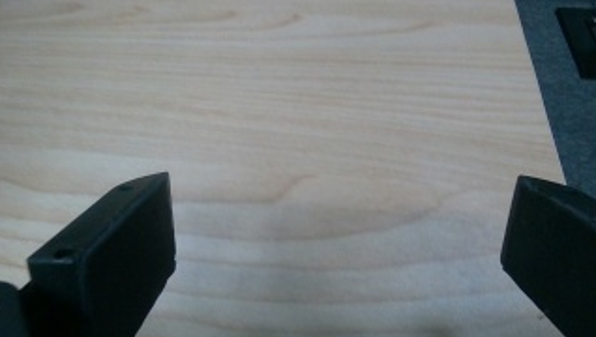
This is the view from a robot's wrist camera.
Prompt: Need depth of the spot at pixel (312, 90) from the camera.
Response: roughly 17.3 centimetres

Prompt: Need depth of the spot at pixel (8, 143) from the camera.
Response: roughly 16.1 centimetres

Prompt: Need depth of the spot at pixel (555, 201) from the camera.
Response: roughly 7.8 centimetres

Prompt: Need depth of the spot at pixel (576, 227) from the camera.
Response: roughly 7.3 centimetres

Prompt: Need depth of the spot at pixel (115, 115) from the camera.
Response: roughly 16.8 centimetres

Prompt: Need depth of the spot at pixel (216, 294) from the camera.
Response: roughly 12.3 centimetres

